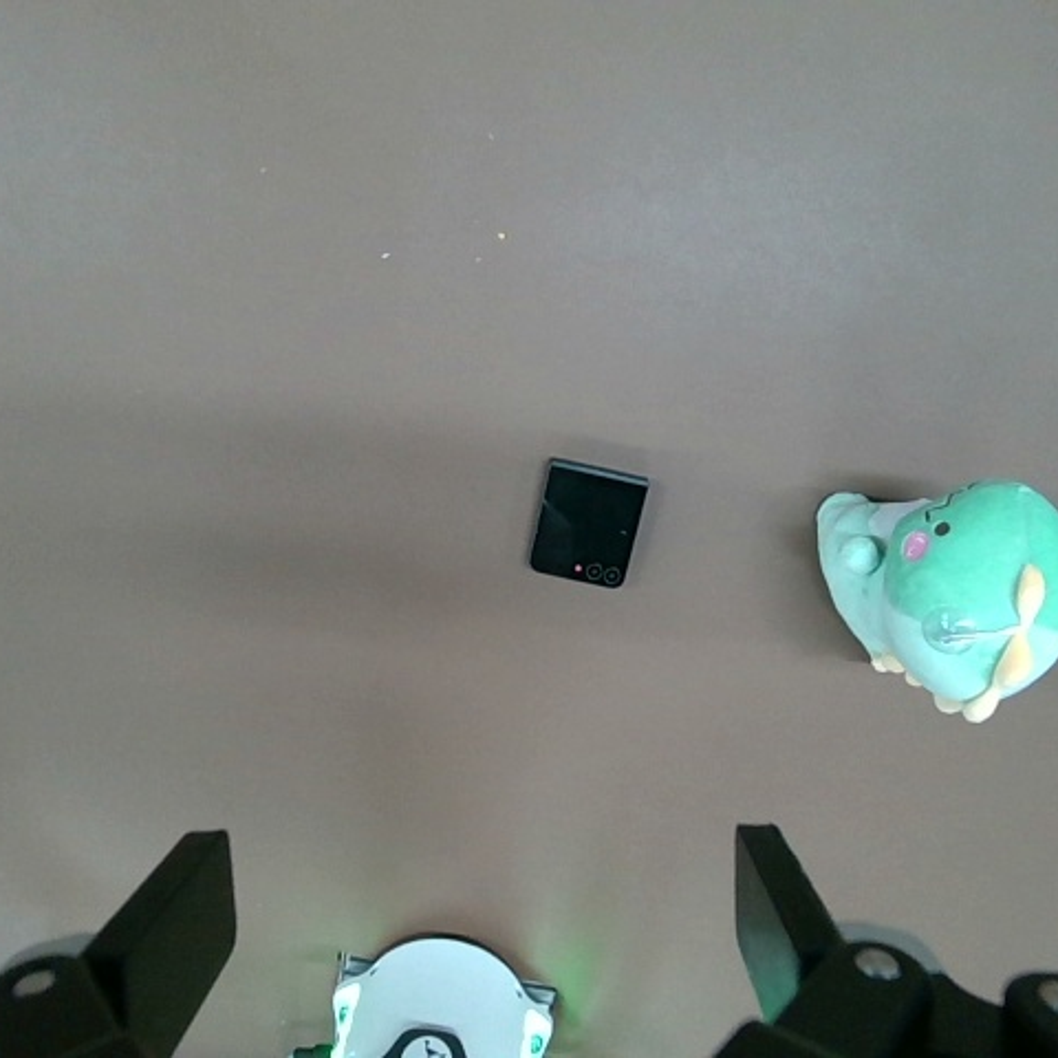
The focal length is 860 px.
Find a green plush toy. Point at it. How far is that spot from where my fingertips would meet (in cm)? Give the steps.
Where the fingertips would meet: pixel (484, 843), depth: about 16.4 cm
Green plush toy: pixel (959, 589), depth: about 44.7 cm
Forward = object depth - fingertip depth = 44.7 - 16.4 = 28.3 cm
Right of the fingertips: about 23.1 cm
Down from the fingertips: about -3.0 cm
Total distance = sqrt(forward^2 + right^2 + down^2) = sqrt(28.3^2 + 23.1^2 + (-3.0)^2) = 36.7 cm
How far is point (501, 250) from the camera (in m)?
0.58
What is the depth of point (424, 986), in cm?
68.0
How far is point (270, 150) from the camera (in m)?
0.57
